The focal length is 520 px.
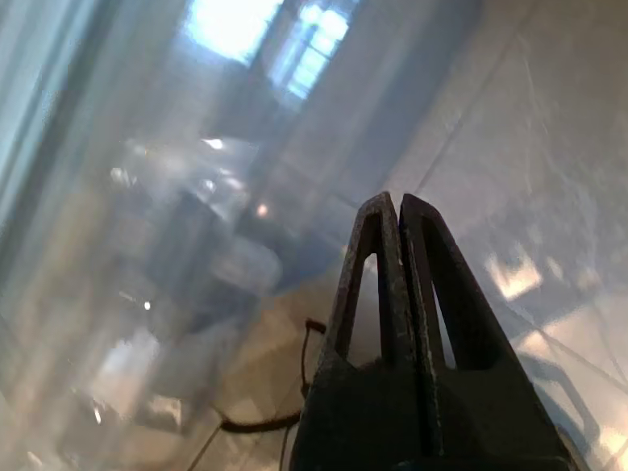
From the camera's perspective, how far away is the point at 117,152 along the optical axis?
1.214 ft

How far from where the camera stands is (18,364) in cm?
41.2

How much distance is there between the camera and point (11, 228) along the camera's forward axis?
37.8 cm

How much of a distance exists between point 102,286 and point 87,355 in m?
0.071

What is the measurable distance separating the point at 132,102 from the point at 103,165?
0.163ft

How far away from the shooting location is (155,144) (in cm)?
38.0

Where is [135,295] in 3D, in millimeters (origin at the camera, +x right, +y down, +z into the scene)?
(-151, 51, 452)

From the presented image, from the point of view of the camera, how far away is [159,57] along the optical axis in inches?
13.87

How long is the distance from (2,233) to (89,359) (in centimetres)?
13.2

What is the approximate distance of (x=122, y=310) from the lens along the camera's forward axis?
1.480 ft

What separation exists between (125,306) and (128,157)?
142mm

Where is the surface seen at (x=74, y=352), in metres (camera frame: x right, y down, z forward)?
(-0.192, 0.095, 0.433)

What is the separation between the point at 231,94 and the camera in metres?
0.407

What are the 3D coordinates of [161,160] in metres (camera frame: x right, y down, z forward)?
(-0.111, -0.055, 0.391)

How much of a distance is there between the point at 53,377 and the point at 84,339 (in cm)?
3.8

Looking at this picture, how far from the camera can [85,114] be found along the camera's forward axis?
35.8cm

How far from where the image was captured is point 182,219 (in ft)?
1.461
